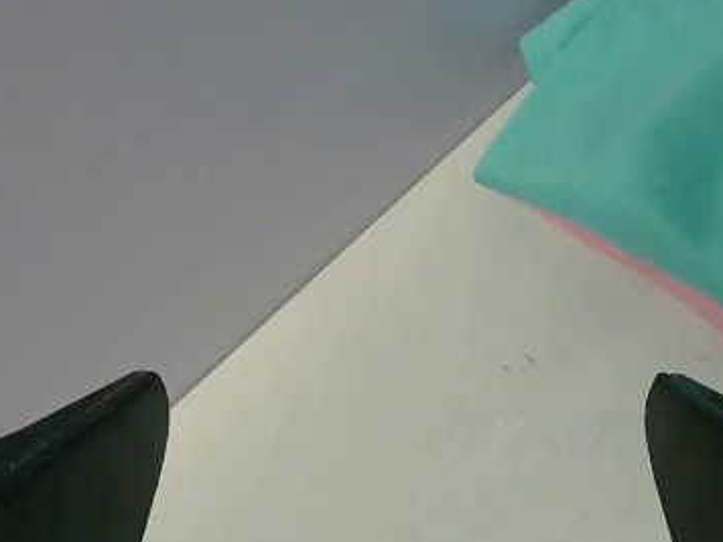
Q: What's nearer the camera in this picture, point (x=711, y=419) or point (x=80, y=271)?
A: Point (x=711, y=419).
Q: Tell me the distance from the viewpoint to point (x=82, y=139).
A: About 18.1 in.
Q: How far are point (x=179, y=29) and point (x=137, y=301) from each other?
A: Best guess: 8.1 in.
